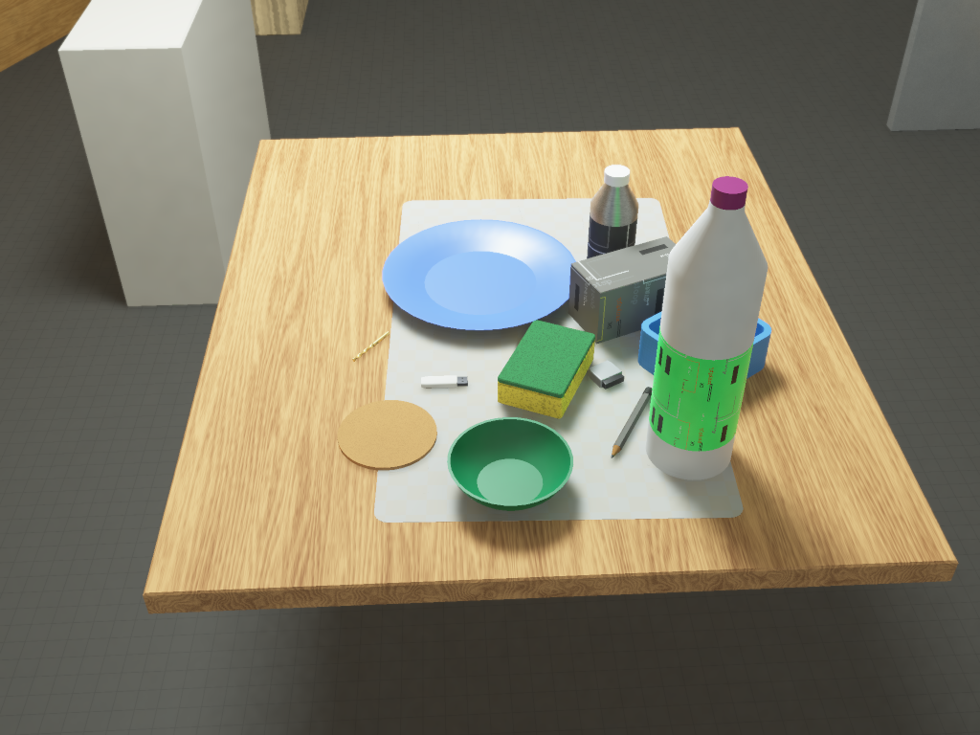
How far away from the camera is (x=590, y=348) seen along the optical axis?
118.3cm

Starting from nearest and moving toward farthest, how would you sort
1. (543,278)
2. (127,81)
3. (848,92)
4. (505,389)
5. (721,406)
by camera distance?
(721,406), (505,389), (543,278), (127,81), (848,92)

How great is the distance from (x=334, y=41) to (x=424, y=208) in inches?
101.89

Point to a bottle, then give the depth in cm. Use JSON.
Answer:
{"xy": [706, 338], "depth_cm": 94.9}

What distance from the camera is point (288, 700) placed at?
172.2 cm

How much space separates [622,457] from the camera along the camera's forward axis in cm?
108.7

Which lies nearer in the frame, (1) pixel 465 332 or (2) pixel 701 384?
(2) pixel 701 384

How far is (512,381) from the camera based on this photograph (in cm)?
112.6

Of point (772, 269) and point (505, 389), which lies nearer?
point (505, 389)

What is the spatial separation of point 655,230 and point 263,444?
2.038 feet

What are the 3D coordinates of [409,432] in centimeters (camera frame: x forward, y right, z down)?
(111.2, -8.5, 6.8)

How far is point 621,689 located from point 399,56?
2.621 metres

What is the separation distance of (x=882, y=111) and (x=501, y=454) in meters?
2.763

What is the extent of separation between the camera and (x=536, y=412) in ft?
3.732

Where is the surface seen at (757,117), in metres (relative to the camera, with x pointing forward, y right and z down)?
(3.348, 0.848, -0.793)

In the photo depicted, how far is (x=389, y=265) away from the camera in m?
1.328

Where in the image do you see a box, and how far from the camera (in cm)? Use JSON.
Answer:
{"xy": [619, 289], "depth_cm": 119.7}

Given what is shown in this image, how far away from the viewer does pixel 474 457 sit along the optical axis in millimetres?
1070

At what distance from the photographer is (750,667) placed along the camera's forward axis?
1.767 metres
